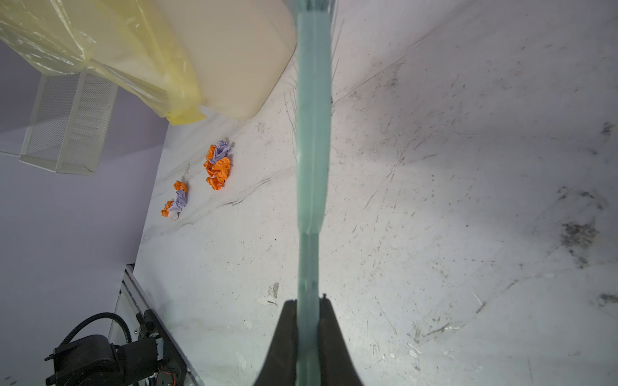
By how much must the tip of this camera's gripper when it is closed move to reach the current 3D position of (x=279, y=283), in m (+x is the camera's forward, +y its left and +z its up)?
(0.190, 0.033, -0.068)

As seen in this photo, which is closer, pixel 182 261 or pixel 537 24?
pixel 537 24

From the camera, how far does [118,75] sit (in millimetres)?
236

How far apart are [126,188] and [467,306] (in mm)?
765

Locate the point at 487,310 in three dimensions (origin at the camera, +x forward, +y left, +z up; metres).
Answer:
(0.163, -0.137, -0.087)

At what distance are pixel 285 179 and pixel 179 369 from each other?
36.8 cm

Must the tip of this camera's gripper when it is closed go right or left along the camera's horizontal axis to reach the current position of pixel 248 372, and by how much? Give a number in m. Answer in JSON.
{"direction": "left", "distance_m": 0.074}

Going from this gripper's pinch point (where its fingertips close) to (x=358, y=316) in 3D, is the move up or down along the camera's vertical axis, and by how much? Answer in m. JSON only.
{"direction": "down", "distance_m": 0.071}

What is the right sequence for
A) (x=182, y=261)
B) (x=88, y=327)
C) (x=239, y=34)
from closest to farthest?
1. (x=239, y=34)
2. (x=182, y=261)
3. (x=88, y=327)

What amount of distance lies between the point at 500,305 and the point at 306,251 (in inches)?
6.72

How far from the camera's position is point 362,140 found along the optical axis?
24.6cm

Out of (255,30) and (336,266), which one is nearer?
(336,266)

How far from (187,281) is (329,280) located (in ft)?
1.05

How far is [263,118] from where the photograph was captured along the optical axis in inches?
14.14

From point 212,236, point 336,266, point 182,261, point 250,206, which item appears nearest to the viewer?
point 336,266

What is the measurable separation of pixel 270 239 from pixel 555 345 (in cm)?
27.0

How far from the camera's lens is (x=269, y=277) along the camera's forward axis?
0.973ft

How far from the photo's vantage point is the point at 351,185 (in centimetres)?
24.6

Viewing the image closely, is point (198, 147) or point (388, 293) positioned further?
point (198, 147)

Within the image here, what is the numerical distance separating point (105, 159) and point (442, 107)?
74.0 centimetres

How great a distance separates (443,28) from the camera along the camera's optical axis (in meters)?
0.21

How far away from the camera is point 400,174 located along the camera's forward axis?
0.22m

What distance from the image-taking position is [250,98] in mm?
343

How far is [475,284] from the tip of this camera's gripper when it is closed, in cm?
15.5

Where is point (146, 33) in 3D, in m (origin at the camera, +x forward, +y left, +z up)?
(0.217, 0.158, 0.144)

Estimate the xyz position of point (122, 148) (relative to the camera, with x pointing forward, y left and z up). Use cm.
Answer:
(58.4, 48.9, 9.7)

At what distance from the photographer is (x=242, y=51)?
0.29 m
